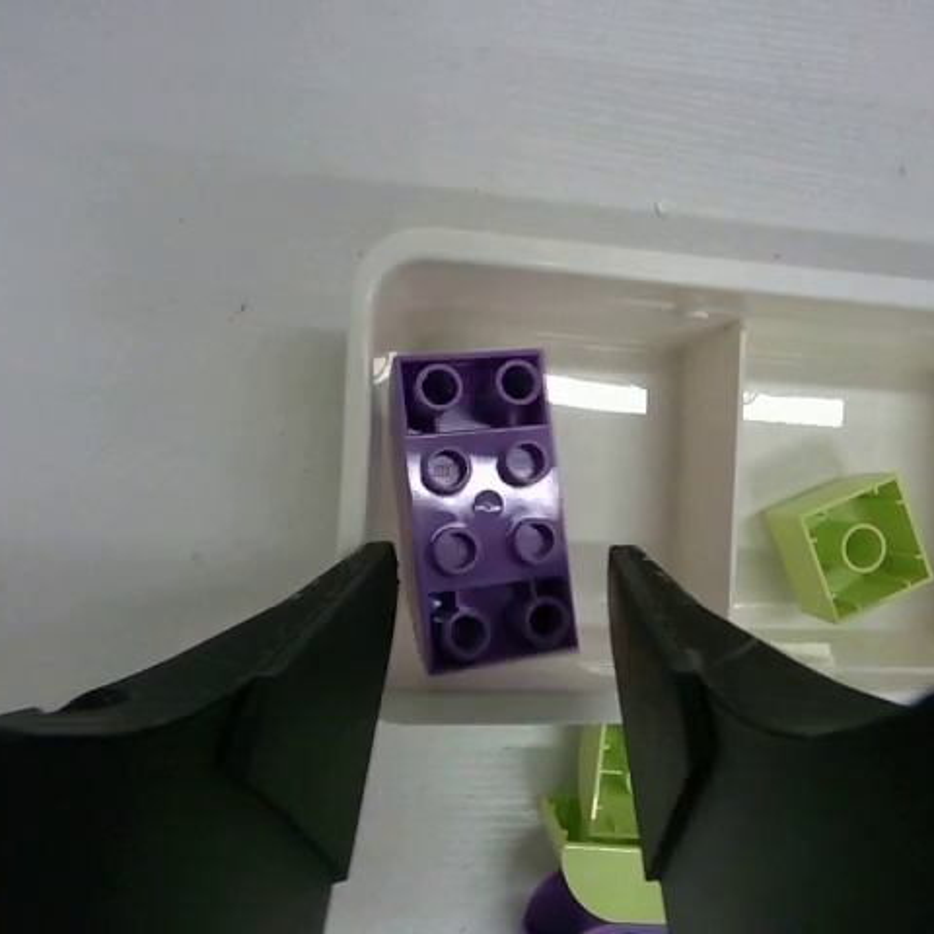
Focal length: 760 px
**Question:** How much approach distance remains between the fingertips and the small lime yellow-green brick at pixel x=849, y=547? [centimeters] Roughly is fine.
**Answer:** 3 cm

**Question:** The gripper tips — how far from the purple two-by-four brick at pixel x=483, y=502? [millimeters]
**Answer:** 20 mm

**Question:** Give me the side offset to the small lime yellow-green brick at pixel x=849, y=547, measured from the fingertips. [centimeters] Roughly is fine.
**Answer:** Right 9 cm

